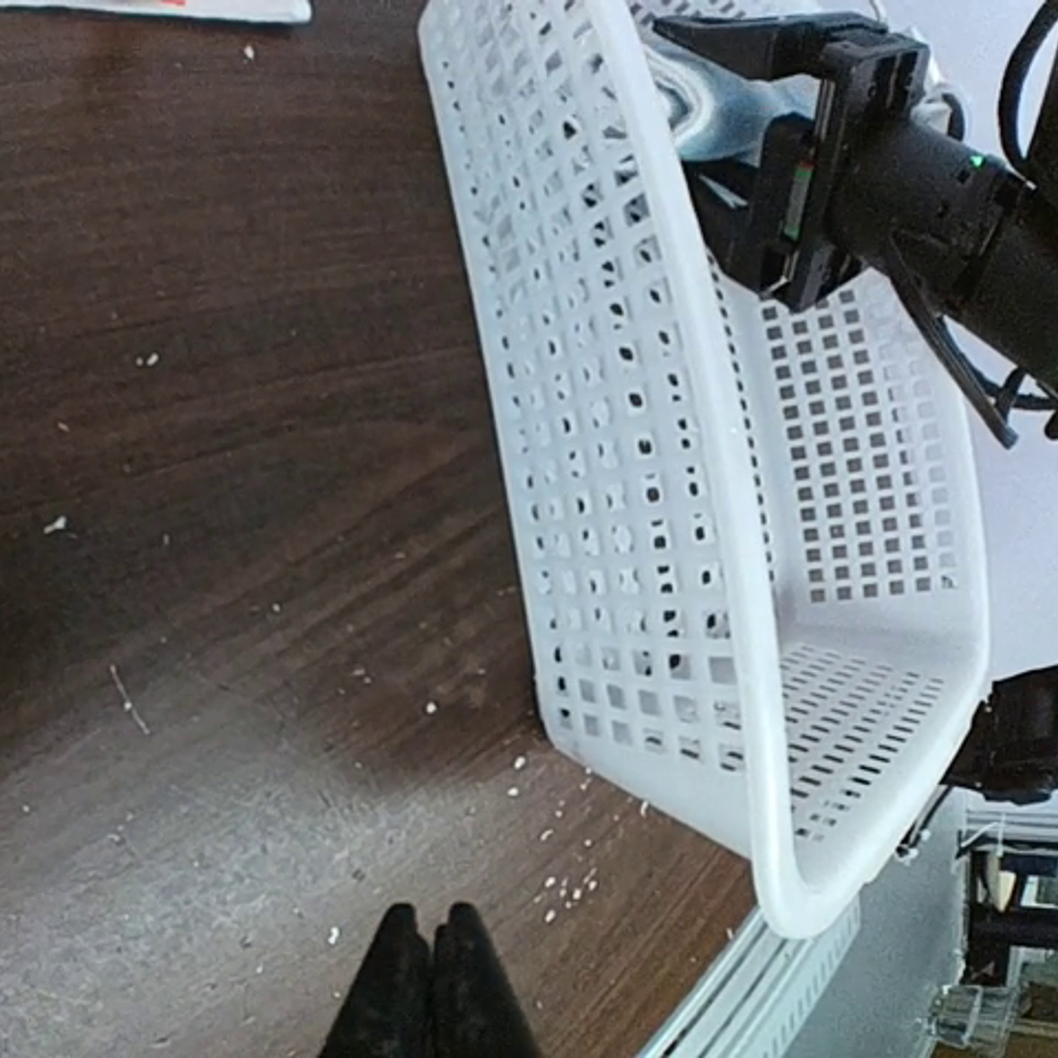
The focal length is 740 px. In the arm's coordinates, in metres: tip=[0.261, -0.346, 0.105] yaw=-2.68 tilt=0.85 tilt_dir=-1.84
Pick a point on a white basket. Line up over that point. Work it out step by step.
White basket: pixel (741, 474)
Where the gripper would land: (193, 816)
Error right in the picture ≈ 0.072 m
Error up in the picture ≈ 0.076 m
Picture right, in the arm's axes = (cos(yaw), sin(yaw)) = (cos(-2.68), sin(-2.68)) = (-0.895, -0.445)
Picture up, in the arm's axes = (-sin(yaw), cos(yaw)) = (0.445, -0.895)
Move = error right · picture right + error up · picture up = 0.072 · (-0.895, -0.445) + 0.076 · (0.445, -0.895) = (-0.031, -0.100) m
Target = tip + move = (0.261, -0.346) + (-0.031, -0.100) = (0.230, -0.446) m
Length of the move = √((-0.031)² + (-0.100)²) = 0.105 m
Already lined up (within 0.02 m)? 0.105 ≥ 0.02, so no
